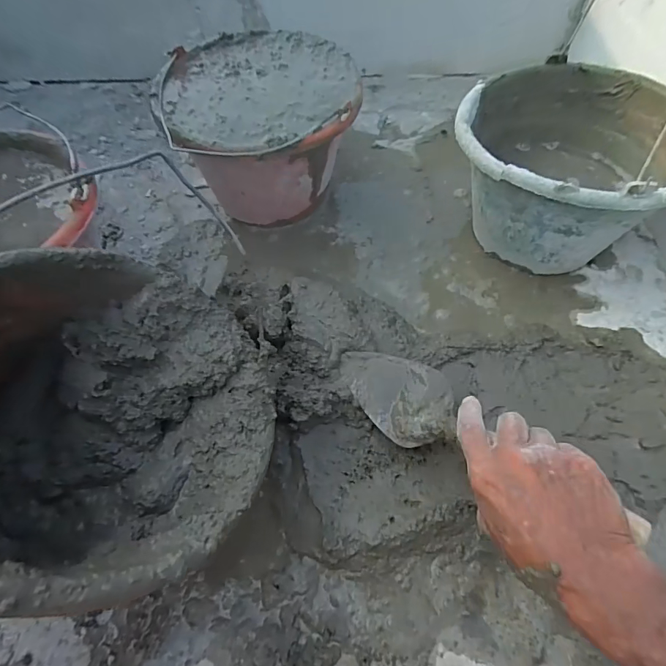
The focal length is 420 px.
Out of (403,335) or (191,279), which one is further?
(191,279)

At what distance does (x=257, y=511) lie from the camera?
396 millimetres

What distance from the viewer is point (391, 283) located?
20.98 inches

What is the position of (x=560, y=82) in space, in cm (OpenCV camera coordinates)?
(28.3, -31.2, 52.5)

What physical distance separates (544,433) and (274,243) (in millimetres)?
406

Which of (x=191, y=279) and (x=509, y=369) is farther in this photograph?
(x=191, y=279)

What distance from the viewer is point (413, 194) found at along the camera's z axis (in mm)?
626

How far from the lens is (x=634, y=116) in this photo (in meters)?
0.517

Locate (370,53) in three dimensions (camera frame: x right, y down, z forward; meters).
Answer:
(0.070, -0.518, 0.781)

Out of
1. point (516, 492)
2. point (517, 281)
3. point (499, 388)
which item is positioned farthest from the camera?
point (517, 281)

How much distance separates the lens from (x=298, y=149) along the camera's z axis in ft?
1.513

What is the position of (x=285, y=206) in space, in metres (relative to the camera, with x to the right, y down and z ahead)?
(-0.061, -0.165, 0.549)

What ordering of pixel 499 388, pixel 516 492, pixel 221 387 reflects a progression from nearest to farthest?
pixel 516 492 < pixel 221 387 < pixel 499 388

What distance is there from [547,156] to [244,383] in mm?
518

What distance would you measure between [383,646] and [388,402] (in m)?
0.198

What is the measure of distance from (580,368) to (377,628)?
33.1cm

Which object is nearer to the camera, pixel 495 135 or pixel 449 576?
pixel 449 576

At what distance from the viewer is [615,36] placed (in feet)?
2.114

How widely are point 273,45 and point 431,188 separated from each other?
0.290m

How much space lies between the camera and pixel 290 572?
1.193ft

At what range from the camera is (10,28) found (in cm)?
76.5

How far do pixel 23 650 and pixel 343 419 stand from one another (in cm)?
32.9

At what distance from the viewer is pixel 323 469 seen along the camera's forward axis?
401mm
